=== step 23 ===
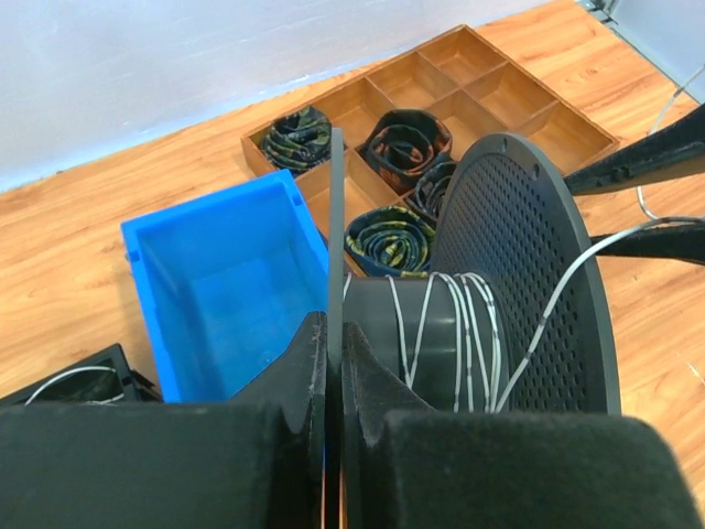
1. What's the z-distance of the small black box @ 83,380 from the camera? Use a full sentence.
The small black box @ 83,380 is at a depth of 15.0 inches.
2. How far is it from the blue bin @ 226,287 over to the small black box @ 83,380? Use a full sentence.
The estimated distance from the small black box @ 83,380 to the blue bin @ 226,287 is 6.3 inches.
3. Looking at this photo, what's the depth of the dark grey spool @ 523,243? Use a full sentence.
The distance from the camera to the dark grey spool @ 523,243 comes out to 6.1 inches.
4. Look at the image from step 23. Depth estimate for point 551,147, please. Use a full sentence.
The camera is separated from point 551,147 by 23.4 inches.
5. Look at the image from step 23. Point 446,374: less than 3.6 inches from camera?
no
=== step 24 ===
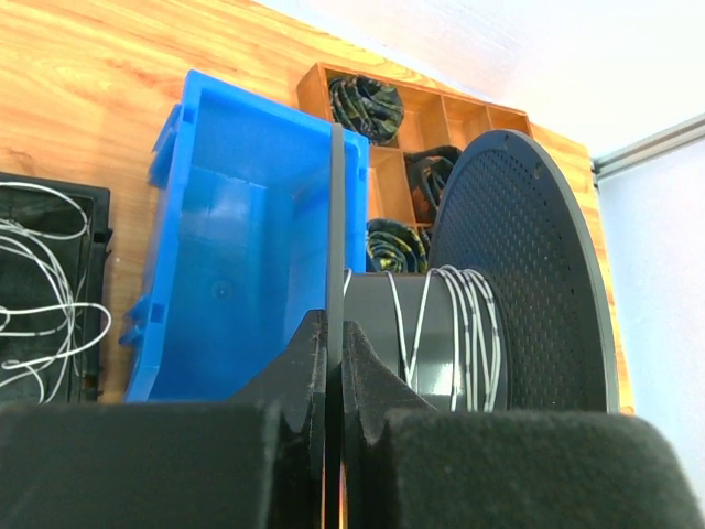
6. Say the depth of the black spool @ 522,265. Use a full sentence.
Relative to the camera, the black spool @ 522,265 sits at a depth of 6.2 inches.
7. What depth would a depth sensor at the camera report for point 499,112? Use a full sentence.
The photo places point 499,112 at a depth of 25.7 inches.
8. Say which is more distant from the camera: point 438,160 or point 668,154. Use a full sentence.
Between point 438,160 and point 668,154, the one lying at greater depth is point 668,154.
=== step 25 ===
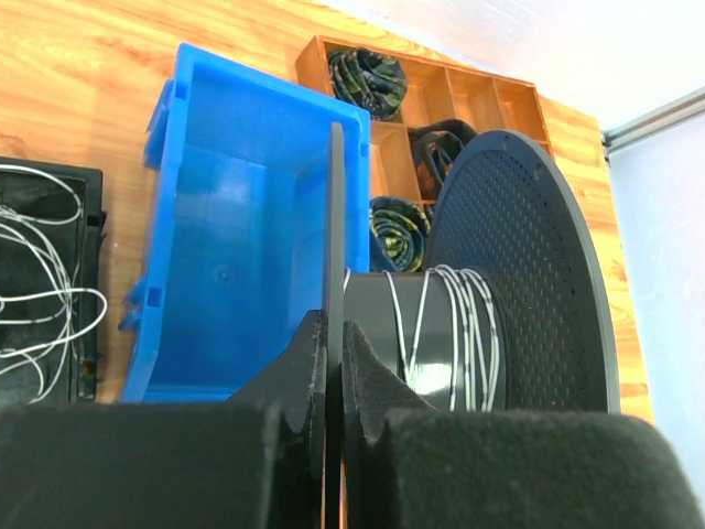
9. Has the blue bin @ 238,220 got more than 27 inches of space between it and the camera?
no
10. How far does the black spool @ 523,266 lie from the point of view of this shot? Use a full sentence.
The camera sees the black spool @ 523,266 at a depth of 6.1 inches.
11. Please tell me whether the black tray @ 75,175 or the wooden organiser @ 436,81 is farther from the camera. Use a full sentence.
From the camera's viewpoint, the farther of the black tray @ 75,175 and the wooden organiser @ 436,81 is the wooden organiser.
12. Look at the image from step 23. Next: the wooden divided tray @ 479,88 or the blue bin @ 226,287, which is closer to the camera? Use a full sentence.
Of the blue bin @ 226,287 and the wooden divided tray @ 479,88, the one nearer the lens is the blue bin.
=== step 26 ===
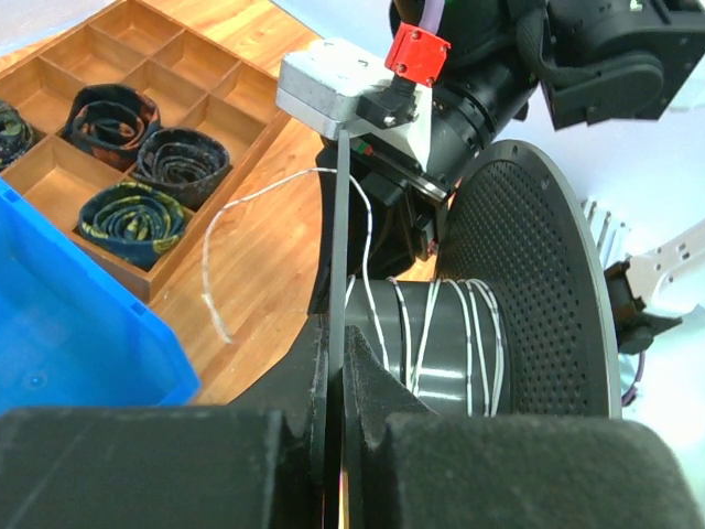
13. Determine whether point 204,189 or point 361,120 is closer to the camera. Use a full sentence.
Checking point 204,189 against point 361,120, the one with less depth is point 361,120.
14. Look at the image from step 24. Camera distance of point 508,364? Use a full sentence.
From where the picture was taken, point 508,364 is about 6.4 inches away.
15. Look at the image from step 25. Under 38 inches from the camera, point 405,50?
yes
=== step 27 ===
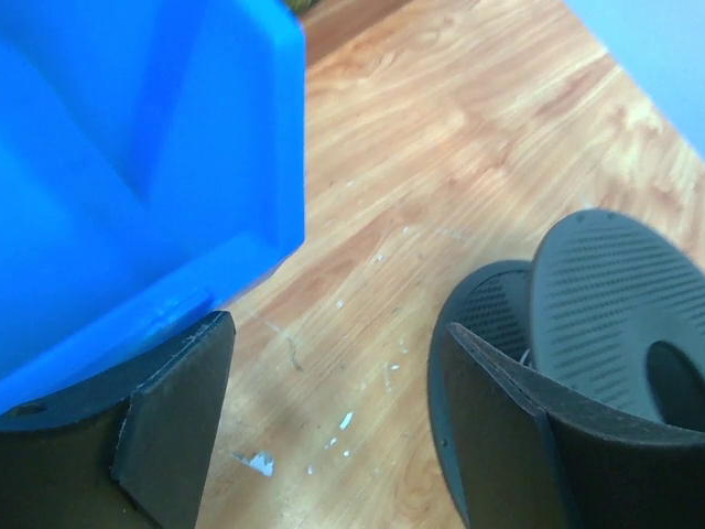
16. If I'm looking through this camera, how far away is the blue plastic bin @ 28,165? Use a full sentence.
The distance from the camera to the blue plastic bin @ 28,165 is 7.1 inches.
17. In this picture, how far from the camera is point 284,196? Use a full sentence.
Point 284,196 has a depth from the camera of 5.6 inches.
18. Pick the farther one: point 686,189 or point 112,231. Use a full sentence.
Between point 686,189 and point 112,231, the one lying at greater depth is point 686,189.
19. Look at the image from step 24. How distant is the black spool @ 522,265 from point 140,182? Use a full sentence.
The distance from point 140,182 to the black spool @ 522,265 is 13.6 inches.
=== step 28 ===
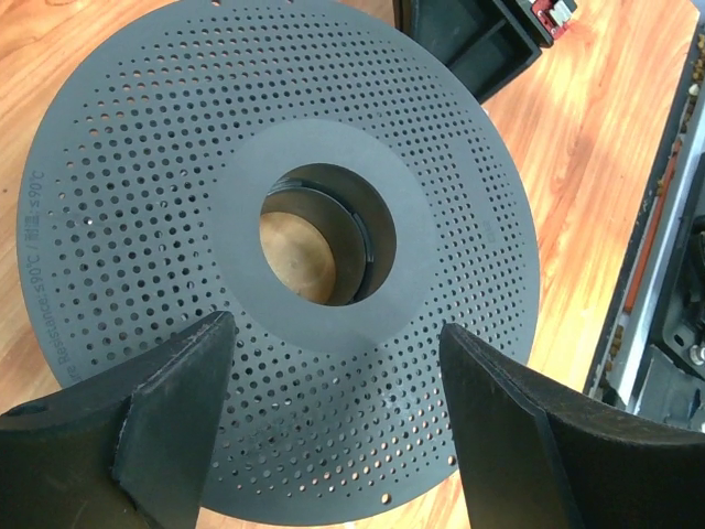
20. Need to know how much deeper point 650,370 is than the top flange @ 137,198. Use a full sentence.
Behind the top flange @ 137,198, at a greater camera distance, sits point 650,370, by 7.2 inches.
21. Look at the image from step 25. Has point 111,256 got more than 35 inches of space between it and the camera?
no
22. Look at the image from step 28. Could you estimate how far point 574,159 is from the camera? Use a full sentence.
Point 574,159 sits 13.7 inches from the camera.
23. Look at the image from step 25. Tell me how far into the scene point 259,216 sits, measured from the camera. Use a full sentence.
Point 259,216 sits 17.1 inches from the camera.
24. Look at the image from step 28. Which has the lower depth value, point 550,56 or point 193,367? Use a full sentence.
From the camera's viewpoint, the closer of point 550,56 and point 193,367 is point 193,367.
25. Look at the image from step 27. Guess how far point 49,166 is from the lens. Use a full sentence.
The camera is separated from point 49,166 by 7.3 inches.
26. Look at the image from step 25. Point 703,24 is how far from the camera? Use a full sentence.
The distance from the camera to point 703,24 comes out to 24.6 inches.
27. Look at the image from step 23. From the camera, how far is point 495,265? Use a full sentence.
Along the camera's viewing axis, point 495,265 is 6.9 inches out.
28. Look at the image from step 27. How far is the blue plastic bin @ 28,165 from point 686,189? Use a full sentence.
distance from the blue plastic bin @ 28,165 to point 686,189 is roughly 23.1 inches
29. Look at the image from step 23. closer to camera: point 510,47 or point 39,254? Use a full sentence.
When point 510,47 and point 39,254 are compared by distance to the camera, the closer is point 39,254.
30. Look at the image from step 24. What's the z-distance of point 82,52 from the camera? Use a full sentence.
Point 82,52 lies at roughly 15.6 inches from the camera.
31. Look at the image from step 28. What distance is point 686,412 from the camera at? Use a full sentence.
Point 686,412 appears at a camera distance of 13.3 inches.
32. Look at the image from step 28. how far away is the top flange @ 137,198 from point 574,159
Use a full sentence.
Point 574,159 and the top flange @ 137,198 are 12.0 inches apart.
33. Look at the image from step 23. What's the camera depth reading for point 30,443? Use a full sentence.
Seen from the camera, point 30,443 lies at a depth of 1.2 inches.
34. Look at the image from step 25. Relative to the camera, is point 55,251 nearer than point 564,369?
no
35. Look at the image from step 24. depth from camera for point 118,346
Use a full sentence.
The estimated depth of point 118,346 from the camera is 14.1 inches.
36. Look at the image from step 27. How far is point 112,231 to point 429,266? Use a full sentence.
The real-world distance between point 112,231 and point 429,266 is approximately 6.4 inches.
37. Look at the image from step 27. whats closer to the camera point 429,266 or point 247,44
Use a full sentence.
Looking at point 429,266 and point 247,44, what sits nearer the lens is point 247,44.
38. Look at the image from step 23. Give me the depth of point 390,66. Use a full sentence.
The depth of point 390,66 is 23.8 inches.
